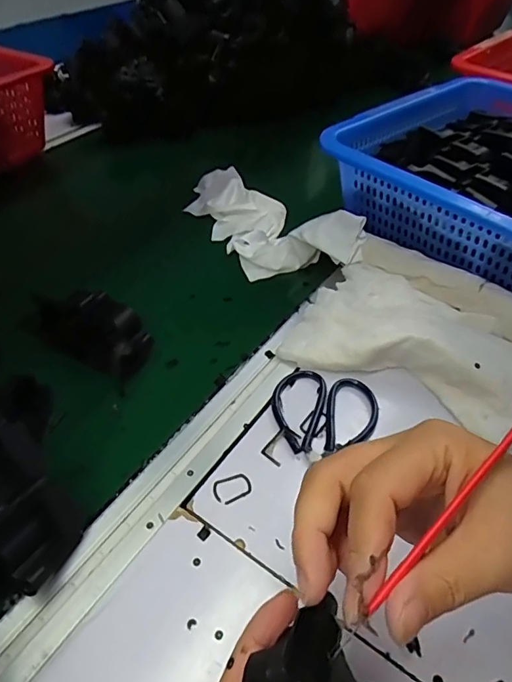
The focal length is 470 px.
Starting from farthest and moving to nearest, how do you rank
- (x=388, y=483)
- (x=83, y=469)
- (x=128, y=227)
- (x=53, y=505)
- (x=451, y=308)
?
(x=128, y=227) → (x=451, y=308) → (x=83, y=469) → (x=53, y=505) → (x=388, y=483)

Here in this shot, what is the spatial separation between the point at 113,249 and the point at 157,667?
568 mm

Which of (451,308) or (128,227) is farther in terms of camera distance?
(128,227)

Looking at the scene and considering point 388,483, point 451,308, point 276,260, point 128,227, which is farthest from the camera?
point 128,227

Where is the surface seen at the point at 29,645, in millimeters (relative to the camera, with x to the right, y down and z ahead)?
(-129, 174, 271)

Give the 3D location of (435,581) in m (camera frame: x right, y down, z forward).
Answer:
(0.066, 0.088, 0.173)

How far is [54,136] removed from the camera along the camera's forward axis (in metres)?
0.747

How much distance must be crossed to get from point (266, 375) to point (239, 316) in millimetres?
87

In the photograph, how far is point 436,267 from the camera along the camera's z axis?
17.07 inches

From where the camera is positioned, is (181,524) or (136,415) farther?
(136,415)

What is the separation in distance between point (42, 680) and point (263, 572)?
0.438ft

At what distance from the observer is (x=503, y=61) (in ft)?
2.449

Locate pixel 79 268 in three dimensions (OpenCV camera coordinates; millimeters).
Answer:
(-255, -105, 684)

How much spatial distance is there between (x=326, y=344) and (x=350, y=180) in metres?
0.179

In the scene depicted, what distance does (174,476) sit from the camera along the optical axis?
1.129 ft

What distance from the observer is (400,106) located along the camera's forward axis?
530 mm

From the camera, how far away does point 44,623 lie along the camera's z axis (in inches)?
10.99

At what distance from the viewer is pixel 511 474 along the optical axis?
0.200 meters

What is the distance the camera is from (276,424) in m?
0.369

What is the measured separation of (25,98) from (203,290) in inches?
16.57

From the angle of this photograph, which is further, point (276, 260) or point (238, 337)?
point (276, 260)

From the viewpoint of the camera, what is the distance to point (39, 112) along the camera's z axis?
669mm

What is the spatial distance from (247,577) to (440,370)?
0.218 m
